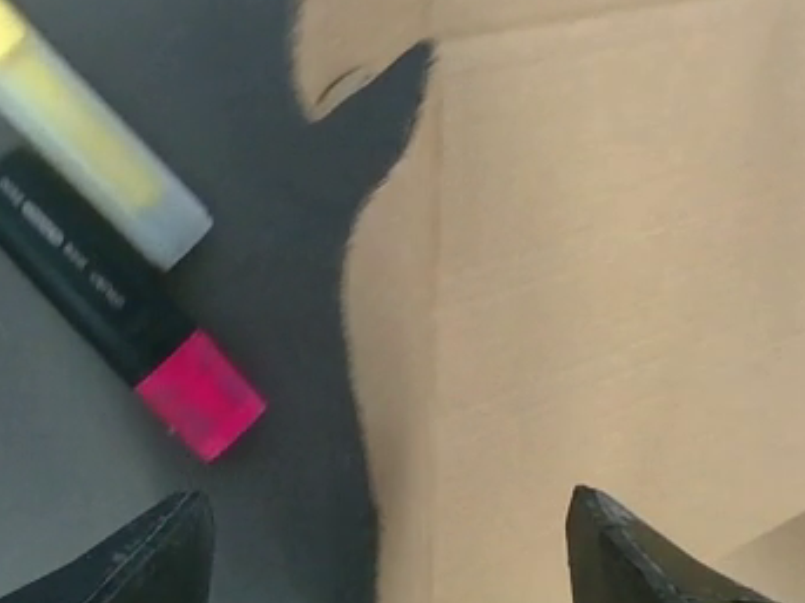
How wide is the pink cap, for grasping purposes?
Options: 3.1 centimetres | 1.5 centimetres
Answer: 3.1 centimetres
